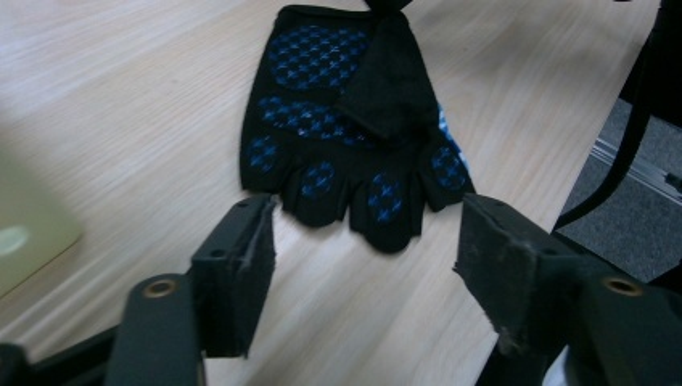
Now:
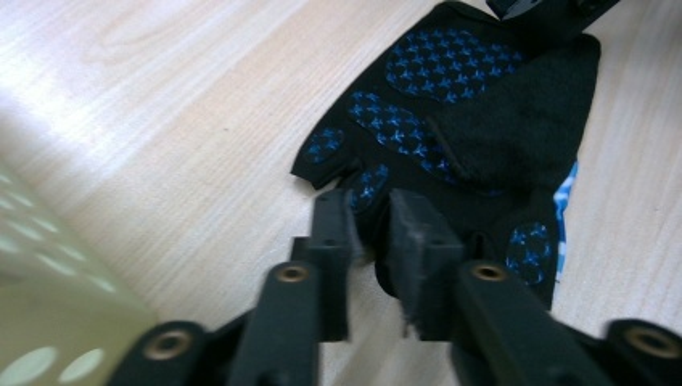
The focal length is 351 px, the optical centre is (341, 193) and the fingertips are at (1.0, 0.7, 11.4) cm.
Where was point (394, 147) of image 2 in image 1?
[317, 135]
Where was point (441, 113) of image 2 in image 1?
[342, 98]
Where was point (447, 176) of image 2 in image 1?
[367, 143]
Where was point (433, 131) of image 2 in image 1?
[344, 113]
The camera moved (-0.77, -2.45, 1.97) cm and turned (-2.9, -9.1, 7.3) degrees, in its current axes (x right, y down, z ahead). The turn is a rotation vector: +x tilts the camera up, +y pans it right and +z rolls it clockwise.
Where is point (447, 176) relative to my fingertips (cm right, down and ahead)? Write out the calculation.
In image 1: (367, 143)
Lens distortion: small
Without the rotation = (367, 143) rotated by (2.9, 9.1, -7.3) degrees = (417, 117)
Shift in y = 117 - 176 = -59 px
Pixels from centre = 117 - 193 = -76 px
Depth = (focal length * move down - pixels from centre * move ahead) / shift = (351 * (-2.45) - (-76) * 1.97) / (-59) = (-859.95 - (-149.72)) / (-59) = -710.23 / (-59) = 12.0 cm
Right of the camera = (x - centre x) * depth / focal length = (447 - 341) * 12.0 / 351 = 3.6 cm
Down from the camera = (y - centre y) * depth / focal length = (176 - 193) * 12.0 / 351 = -0.6 cm
From the fingertips = (right, down, depth) - fingertips = (3.6, -0.6, 12.0) - (1.0, 0.7, 11.4) = (2.6, -1.3, 0.6) cm
Would closing now pinch that exact spot? maybe
